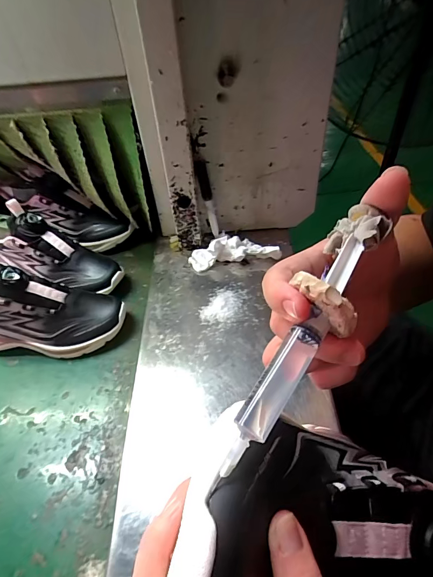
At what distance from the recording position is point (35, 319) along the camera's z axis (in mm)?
481

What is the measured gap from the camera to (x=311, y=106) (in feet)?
1.59

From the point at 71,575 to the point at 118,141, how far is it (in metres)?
0.51

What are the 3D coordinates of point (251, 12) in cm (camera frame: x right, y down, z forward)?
(3.9, -30.7, 39.6)

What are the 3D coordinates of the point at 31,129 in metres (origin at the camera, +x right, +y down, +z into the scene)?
(-0.258, -0.222, 0.497)

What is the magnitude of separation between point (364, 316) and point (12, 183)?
0.62 metres

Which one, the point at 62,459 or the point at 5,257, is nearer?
the point at 62,459

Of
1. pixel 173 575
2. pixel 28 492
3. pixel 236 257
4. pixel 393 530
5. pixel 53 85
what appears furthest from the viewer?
pixel 236 257

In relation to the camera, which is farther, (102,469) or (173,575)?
(102,469)

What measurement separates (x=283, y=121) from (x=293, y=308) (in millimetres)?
407

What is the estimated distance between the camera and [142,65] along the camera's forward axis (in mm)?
405

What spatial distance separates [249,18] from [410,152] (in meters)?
0.65

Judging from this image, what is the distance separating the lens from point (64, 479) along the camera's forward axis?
0.40m

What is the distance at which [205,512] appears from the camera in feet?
0.49

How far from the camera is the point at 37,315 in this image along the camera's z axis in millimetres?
479

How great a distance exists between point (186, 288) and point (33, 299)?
211mm

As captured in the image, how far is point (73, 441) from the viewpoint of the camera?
42.8cm

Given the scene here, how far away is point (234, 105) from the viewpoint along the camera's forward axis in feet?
1.56

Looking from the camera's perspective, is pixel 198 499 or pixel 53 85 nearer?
pixel 198 499

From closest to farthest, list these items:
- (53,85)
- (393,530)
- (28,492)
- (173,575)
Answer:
(173,575)
(393,530)
(28,492)
(53,85)

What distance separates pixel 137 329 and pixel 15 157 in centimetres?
33.3

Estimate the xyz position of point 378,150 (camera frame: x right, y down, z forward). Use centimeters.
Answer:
(47.1, -39.9, 103.6)

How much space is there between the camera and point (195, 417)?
0.41 metres
